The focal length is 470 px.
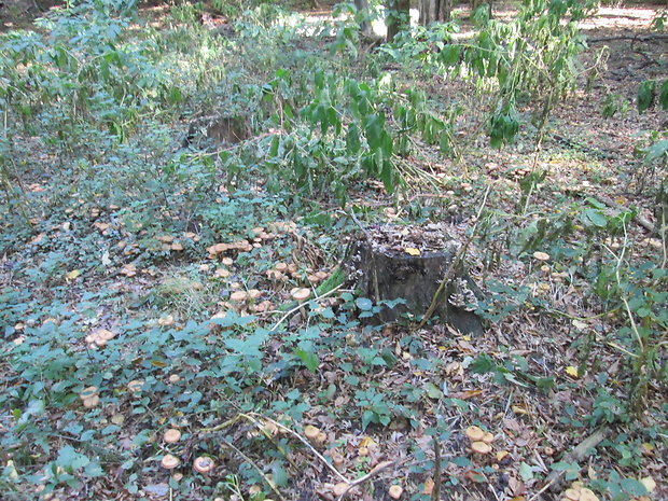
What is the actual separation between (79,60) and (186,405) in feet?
16.9

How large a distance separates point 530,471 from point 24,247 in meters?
4.07

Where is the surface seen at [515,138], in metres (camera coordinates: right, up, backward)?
(2.11, 1.30, -5.41)

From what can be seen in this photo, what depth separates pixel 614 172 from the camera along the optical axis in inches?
187

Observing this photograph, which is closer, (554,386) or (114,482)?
(114,482)

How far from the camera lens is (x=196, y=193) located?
13.9 ft

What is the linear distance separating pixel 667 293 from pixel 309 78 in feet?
18.4

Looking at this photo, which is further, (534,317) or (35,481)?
(534,317)

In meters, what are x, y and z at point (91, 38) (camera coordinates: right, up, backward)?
(-2.49, 2.17, -4.76)

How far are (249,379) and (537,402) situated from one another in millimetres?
1555

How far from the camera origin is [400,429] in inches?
93.1

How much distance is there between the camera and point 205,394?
8.17ft

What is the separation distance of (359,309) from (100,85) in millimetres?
4335

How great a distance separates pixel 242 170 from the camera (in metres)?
4.33

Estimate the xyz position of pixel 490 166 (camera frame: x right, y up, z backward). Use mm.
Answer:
(1635, 876, -4852)

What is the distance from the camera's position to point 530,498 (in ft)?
6.76

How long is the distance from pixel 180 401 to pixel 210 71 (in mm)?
5666

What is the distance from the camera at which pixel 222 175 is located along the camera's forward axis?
4.78 meters

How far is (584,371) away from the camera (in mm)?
2570

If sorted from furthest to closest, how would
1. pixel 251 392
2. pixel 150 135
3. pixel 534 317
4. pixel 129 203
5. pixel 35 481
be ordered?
1. pixel 150 135
2. pixel 129 203
3. pixel 534 317
4. pixel 251 392
5. pixel 35 481

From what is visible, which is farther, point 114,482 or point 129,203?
point 129,203

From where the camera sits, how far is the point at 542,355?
9.21 feet

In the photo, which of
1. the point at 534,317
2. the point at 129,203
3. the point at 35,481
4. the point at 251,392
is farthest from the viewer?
the point at 129,203
